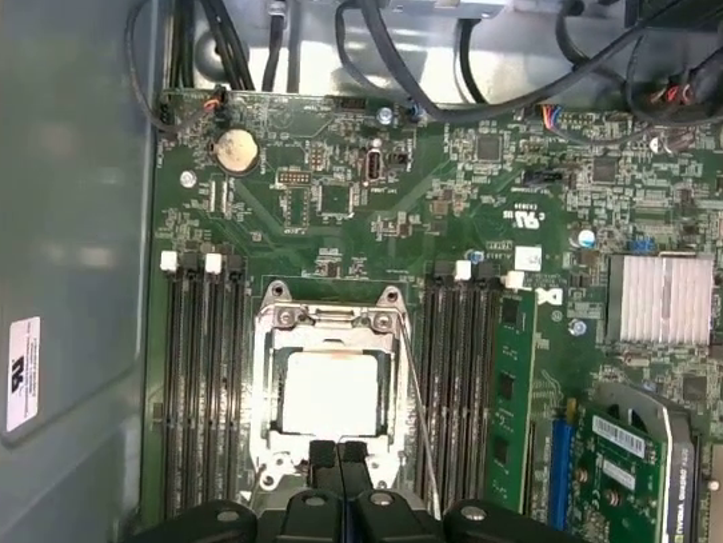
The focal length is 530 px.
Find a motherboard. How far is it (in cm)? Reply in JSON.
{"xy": [495, 290], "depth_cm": 25.1}
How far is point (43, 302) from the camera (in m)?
0.156
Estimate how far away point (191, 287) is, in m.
0.255
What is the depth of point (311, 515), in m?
0.106
